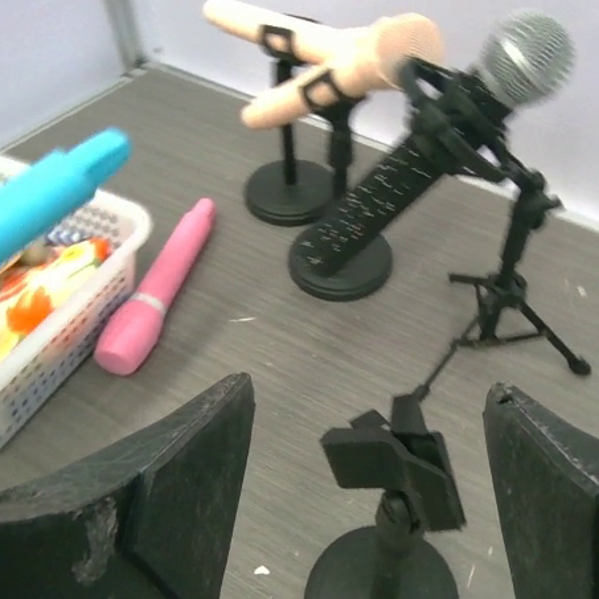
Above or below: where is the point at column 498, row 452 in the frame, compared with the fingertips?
Below

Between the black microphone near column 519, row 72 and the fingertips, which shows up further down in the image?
The fingertips

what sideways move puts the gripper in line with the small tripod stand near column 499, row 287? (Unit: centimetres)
Right 10.6 centimetres

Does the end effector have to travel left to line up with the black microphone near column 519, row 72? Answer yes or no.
No

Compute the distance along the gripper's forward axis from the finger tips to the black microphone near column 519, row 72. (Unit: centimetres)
~22.8 centimetres

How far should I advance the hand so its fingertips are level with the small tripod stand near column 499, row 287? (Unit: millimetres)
~248 millimetres

